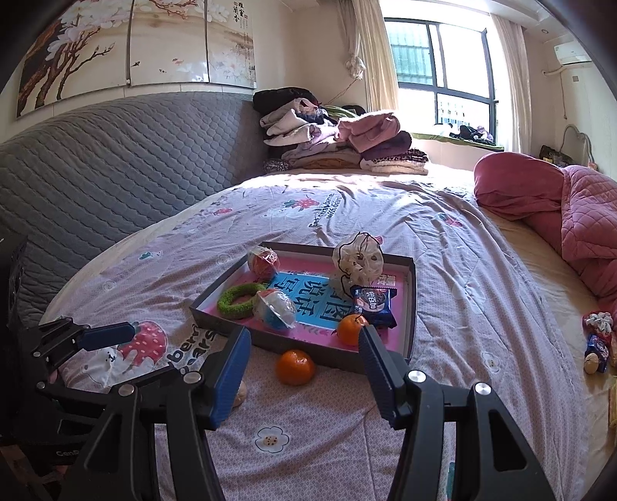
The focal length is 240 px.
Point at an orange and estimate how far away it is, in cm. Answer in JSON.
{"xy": [294, 366], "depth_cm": 23.3}
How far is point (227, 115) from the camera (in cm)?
109.2
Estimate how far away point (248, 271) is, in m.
0.446
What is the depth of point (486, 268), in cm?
37.8
